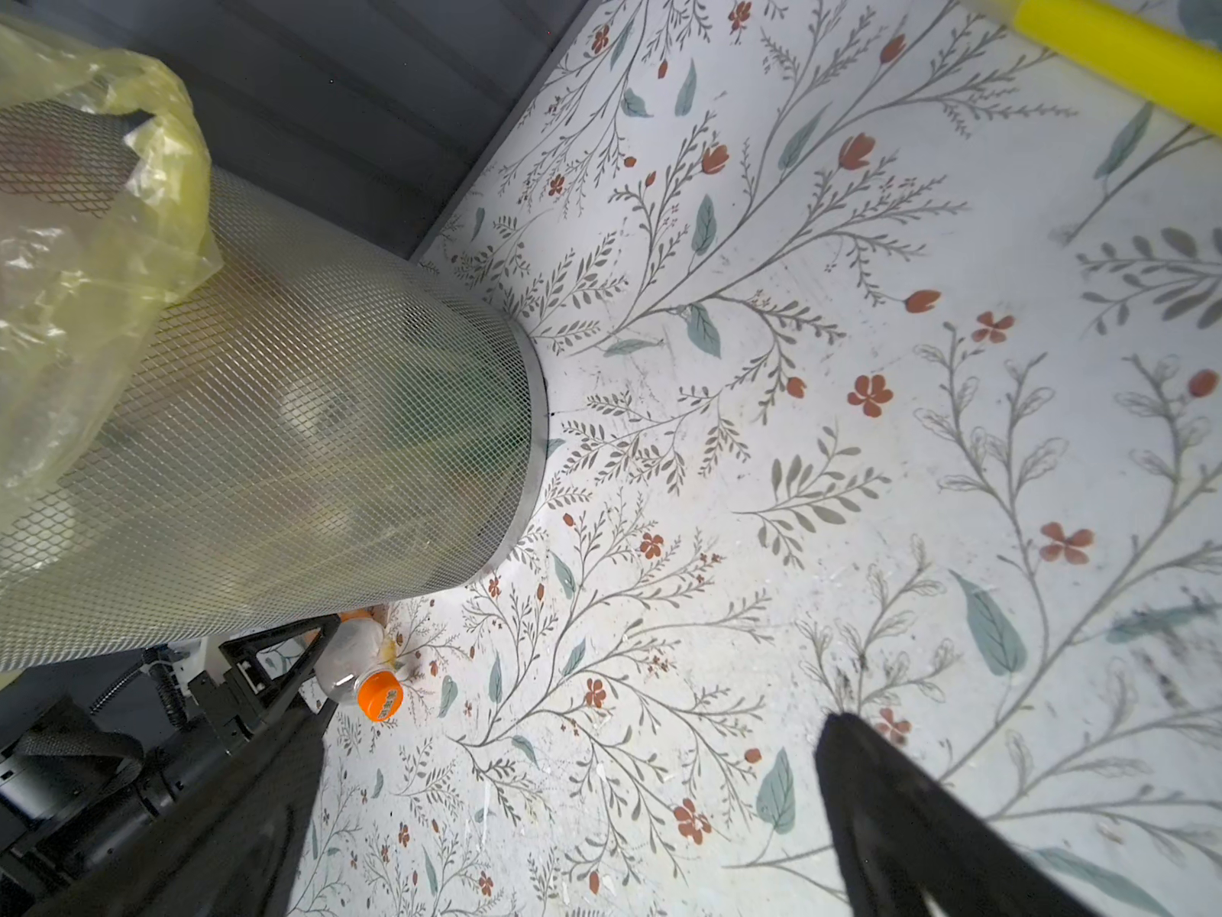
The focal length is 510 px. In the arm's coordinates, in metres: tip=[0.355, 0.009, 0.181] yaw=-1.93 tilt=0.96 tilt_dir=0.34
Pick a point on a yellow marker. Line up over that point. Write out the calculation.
Yellow marker: pixel (1078, 30)
Spot straight below the gripper: (837, 640)
Error right in the image ≈ 0.103 m
Error up in the image ≈ 0.198 m
Image right, in the arm's axes = (cos(yaw), sin(yaw)) = (cos(-1.93), sin(-1.93)) = (-0.352, -0.936)
Image up, in the arm's axes = (-sin(yaw), cos(yaw)) = (0.936, -0.352)
Move = error right · image right + error up · image up = 0.103 · (-0.352, -0.936) + 0.198 · (0.936, -0.352) = (0.149, -0.166) m
New position = tip + move = (0.355, 0.009) + (0.149, -0.166) = (0.504, -0.157) m
Distance to move = √(0.149² + (-0.166)²) = 0.223 m
Lined up before the move (within 0.02 m)? 0.223 ≥ 0.02, so no
